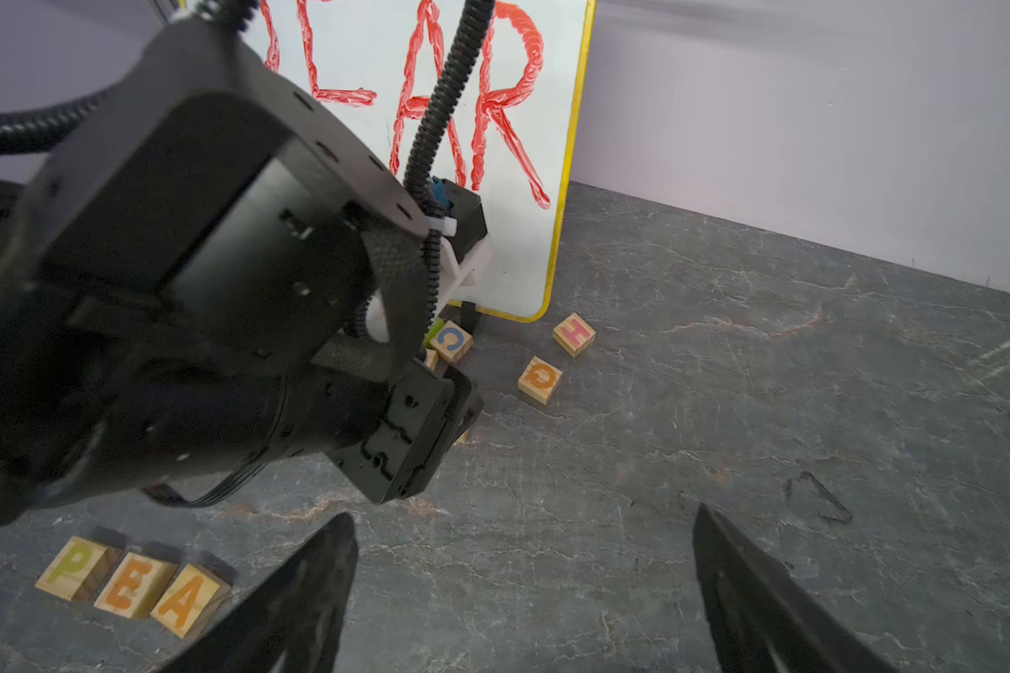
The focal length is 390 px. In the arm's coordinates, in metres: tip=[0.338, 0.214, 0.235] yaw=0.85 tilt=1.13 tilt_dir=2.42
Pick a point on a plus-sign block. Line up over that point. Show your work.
Plus-sign block: pixel (573, 330)
Where the gripper would land: (523, 609)
Gap right in the image: about 0.047 m
Gap up in the image: about 0.209 m
Image right, in the arm's axes = (cos(yaw), sin(yaw)) = (cos(0.85), sin(0.85)) = (0.660, 0.751)
Image up, in the arm's axes = (-sin(yaw), cos(yaw)) = (-0.751, 0.660)
Move = gap right * image right + gap up * image up = 0.047 * (0.660, 0.751) + 0.209 * (-0.751, 0.660) = (-0.126, 0.173) m
New position = tip + move = (0.338, 0.214) + (-0.126, 0.173) = (0.212, 0.387) m
Length of the move = sqrt((-0.126)^2 + 0.173^2) = 0.214 m
Lined up to begin with (within 0.02 m)? 0.214 >= 0.02, so no
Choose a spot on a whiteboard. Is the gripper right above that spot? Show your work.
Whiteboard: pixel (363, 17)
Where the gripper would land: (523, 609)
Gap right in the image: about -0.125 m
Gap up in the image: about 0.333 m
Image right, in the arm's axes = (cos(yaw), sin(yaw)) = (cos(0.85), sin(0.85)) = (0.660, 0.751)
Image up, in the arm's axes = (-sin(yaw), cos(yaw)) = (-0.751, 0.660)
Move = gap right * image right + gap up * image up = -0.125 * (0.660, 0.751) + 0.333 * (-0.751, 0.660) = (-0.333, 0.126) m
New position = tip + move = (0.338, 0.214) + (-0.333, 0.126) = (0.005, 0.340) m
Length of the move = sqrt((-0.333)^2 + 0.126^2) = 0.356 m
Lined up (within 0.02 m)? 0.356 >= 0.02, so no
